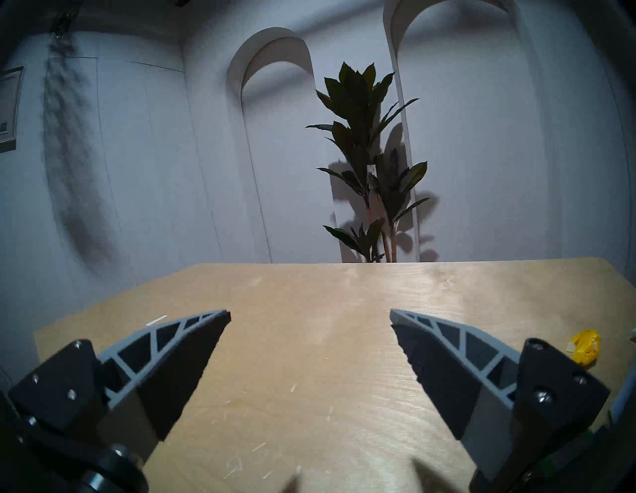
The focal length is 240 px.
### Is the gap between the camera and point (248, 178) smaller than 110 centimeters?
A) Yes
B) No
B)

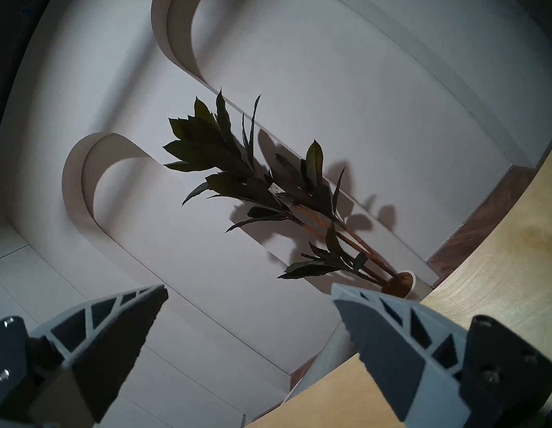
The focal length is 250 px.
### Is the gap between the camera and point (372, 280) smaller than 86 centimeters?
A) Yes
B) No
B)

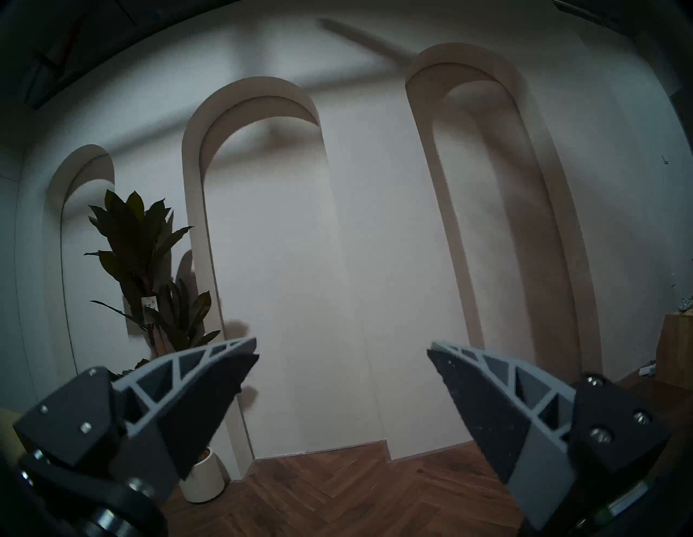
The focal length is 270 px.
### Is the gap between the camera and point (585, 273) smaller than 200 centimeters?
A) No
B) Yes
B)

